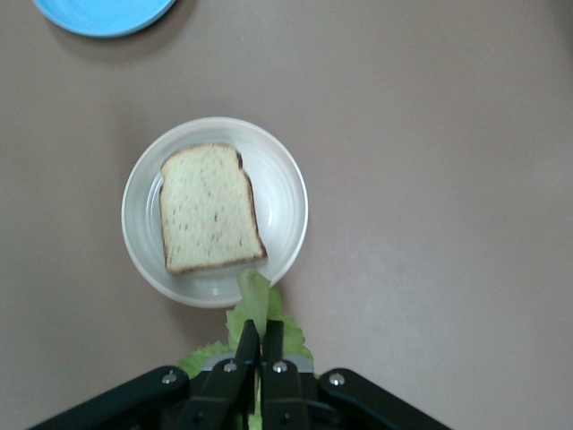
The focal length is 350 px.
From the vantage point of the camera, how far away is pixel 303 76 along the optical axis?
402 mm

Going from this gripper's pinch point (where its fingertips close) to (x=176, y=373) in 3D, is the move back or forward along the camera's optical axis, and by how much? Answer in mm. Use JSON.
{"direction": "back", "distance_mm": 50}

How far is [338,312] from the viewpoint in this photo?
1.222ft

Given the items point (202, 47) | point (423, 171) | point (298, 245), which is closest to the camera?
point (298, 245)

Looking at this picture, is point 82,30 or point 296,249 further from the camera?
point 82,30

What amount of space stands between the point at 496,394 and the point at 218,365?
365mm

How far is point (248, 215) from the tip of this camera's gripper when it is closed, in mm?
217

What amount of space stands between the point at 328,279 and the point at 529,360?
22.6 centimetres

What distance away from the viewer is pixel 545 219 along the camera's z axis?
37.4 cm

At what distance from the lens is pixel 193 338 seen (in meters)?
0.376

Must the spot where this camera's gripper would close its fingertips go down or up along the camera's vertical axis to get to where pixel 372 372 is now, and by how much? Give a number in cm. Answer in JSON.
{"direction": "down", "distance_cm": 10.5}

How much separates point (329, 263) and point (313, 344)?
87 millimetres

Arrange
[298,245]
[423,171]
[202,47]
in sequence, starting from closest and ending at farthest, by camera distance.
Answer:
[298,245]
[423,171]
[202,47]

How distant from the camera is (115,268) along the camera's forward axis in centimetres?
38.6

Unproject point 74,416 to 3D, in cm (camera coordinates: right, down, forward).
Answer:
(-5.8, 5.5, 9.4)

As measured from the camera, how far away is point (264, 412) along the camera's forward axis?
8.9 centimetres

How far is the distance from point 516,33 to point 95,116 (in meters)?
0.501

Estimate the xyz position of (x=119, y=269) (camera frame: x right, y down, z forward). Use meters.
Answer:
(-0.189, 0.059, 0.386)

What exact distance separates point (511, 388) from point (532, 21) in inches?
16.17

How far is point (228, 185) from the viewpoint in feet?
1.227

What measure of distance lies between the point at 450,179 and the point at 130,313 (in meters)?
0.384

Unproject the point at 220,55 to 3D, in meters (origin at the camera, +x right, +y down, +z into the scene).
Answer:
(-0.081, -0.190, 0.408)

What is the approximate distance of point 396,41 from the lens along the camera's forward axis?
0.403m

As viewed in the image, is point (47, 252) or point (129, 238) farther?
point (47, 252)

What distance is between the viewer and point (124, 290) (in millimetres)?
383

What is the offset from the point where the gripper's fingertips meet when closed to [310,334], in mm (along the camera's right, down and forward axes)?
(34, 67, 207)

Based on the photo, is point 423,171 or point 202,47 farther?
point 202,47
